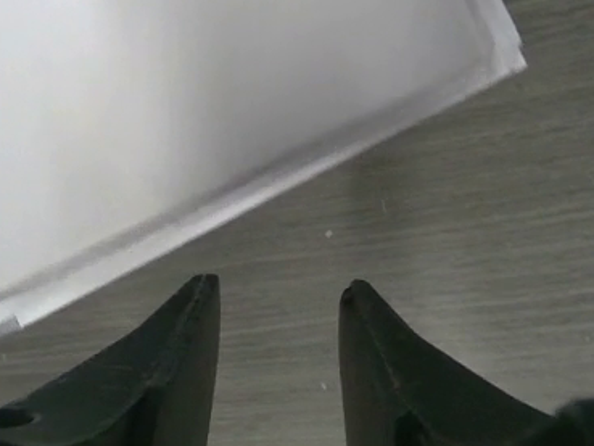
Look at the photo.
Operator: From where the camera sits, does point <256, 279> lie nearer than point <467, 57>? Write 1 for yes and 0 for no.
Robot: 0
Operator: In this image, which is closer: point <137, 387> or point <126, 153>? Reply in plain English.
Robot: It's point <137, 387>.
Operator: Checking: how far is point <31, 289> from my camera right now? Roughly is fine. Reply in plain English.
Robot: I'd estimate 0.12 meters.
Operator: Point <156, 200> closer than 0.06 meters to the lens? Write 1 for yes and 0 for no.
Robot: 0
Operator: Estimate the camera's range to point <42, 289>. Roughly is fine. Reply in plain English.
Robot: 0.12 meters, roughly.
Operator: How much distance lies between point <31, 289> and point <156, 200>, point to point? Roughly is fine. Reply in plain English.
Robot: They're about 0.03 meters apart.
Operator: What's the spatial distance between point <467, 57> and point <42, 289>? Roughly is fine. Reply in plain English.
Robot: Looks like 0.09 meters.
